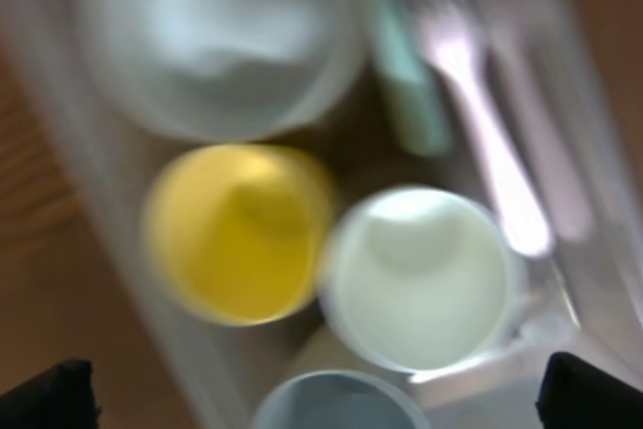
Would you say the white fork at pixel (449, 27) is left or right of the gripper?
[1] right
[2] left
1
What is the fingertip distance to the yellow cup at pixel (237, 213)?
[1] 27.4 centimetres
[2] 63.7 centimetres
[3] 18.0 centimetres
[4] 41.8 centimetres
3
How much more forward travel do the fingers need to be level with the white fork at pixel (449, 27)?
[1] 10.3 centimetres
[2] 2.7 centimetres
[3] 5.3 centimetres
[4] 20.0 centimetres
4
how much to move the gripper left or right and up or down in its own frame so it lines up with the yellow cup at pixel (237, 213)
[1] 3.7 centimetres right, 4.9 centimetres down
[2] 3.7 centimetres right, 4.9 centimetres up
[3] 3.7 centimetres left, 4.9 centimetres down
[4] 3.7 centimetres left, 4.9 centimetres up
3
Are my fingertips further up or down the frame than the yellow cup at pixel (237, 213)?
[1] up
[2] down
2
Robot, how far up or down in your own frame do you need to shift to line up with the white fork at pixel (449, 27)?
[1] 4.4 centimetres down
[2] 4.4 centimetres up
2
